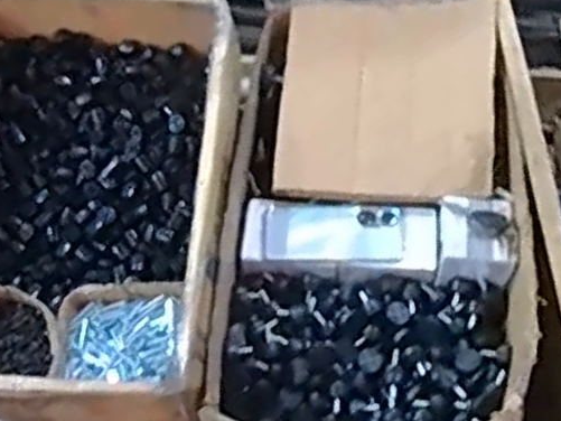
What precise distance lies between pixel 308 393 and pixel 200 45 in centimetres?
47.5

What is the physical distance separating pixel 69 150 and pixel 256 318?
33.1 cm

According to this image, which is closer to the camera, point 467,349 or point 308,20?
point 467,349

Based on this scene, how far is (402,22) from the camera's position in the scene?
3.511 feet

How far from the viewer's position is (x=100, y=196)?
1.046m

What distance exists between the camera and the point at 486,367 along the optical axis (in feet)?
3.000

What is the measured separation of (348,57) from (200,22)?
19.2 cm

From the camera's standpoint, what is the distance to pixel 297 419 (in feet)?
2.983

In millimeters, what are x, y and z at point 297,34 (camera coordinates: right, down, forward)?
(21, -222, 1090)

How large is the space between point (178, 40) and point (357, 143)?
0.277 m

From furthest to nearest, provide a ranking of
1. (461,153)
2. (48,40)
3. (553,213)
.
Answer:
(48,40) > (461,153) > (553,213)

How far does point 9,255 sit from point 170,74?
1.019ft

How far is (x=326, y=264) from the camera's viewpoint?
982mm

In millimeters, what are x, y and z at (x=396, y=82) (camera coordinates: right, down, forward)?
(143, -156, 1053)

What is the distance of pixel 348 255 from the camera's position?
0.985 meters

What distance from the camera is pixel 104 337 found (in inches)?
37.57

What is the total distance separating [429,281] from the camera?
974 millimetres

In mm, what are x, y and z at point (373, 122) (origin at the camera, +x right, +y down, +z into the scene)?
(113, -107, 1044)

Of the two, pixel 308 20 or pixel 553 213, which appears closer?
pixel 553 213

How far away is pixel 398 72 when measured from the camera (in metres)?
1.057

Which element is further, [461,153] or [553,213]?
[461,153]

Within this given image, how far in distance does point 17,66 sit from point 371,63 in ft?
1.517

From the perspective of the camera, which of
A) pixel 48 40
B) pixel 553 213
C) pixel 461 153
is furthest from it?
pixel 48 40
